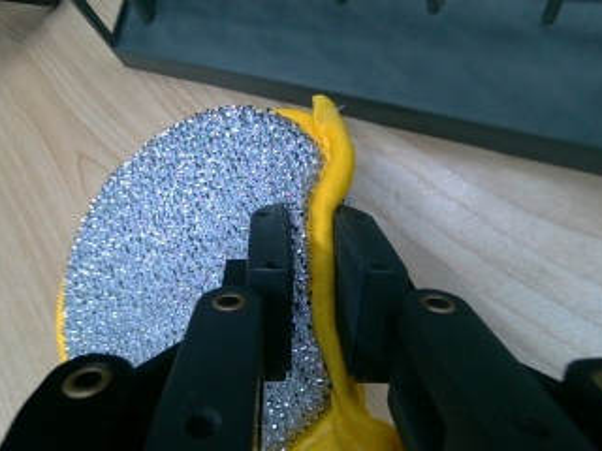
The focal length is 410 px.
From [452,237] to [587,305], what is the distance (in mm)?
39

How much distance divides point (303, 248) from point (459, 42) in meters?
0.091

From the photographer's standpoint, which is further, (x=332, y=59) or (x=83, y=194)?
(x=83, y=194)

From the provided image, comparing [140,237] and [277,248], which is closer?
[277,248]

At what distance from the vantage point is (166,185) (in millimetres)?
129

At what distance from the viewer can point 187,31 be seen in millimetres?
180

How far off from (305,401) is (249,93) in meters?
0.131

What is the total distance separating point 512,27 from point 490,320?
0.091 m

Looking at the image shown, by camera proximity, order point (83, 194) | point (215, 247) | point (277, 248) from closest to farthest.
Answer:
1. point (277, 248)
2. point (215, 247)
3. point (83, 194)

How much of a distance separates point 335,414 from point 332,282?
2.9 cm

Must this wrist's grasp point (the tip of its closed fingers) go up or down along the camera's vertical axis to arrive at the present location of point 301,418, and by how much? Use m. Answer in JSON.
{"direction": "down", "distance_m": 0.036}

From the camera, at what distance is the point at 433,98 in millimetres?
139

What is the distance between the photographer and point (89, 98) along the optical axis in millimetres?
207

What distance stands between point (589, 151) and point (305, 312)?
3.78 inches

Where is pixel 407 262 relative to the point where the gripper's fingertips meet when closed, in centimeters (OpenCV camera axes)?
(3.3, 0.5, 2.1)

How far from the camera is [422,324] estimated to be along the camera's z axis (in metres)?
0.067

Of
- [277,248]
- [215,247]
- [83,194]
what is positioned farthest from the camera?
[83,194]

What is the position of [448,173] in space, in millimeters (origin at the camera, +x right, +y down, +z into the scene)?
(50, -18, 142)

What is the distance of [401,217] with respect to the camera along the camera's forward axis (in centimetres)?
14.0

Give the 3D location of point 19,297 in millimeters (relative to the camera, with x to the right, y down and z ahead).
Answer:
(-122, 31, 169)

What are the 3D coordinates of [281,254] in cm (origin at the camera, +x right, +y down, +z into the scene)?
(-0.4, 0.6, 8.2)

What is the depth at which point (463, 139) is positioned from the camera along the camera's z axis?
0.142m

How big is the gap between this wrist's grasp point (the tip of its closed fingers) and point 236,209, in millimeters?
24

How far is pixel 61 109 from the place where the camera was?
209mm

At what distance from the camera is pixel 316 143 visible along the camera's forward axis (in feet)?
0.404

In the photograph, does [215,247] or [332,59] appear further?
[332,59]

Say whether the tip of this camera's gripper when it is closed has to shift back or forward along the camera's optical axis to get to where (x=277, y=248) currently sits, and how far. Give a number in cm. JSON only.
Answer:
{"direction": "back", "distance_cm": 2.9}
